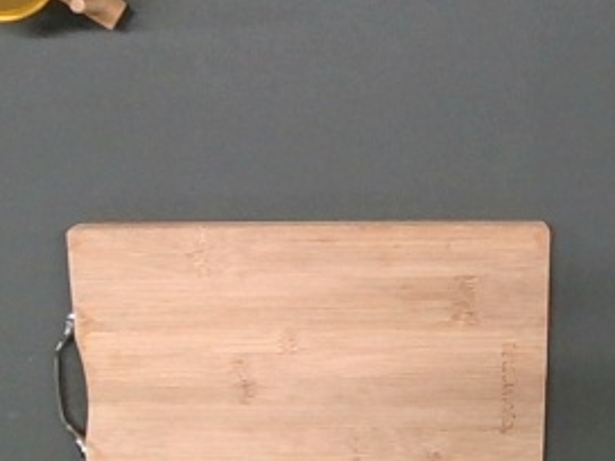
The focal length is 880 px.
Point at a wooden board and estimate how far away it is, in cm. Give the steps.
Location: (299, 383)
Edge pixels: (87, 383), (544, 380)
Apparent size = sqrt((544 - 87)^2 + (383 - 380)^2) = 457 px
True size: about 32.6 cm
Distance from the camera = focal length * true size / apparent size = 880 * 32.6 / 457 = 62.8 cm
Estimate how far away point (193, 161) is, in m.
0.604
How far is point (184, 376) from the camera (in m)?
0.623
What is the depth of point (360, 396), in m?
0.626
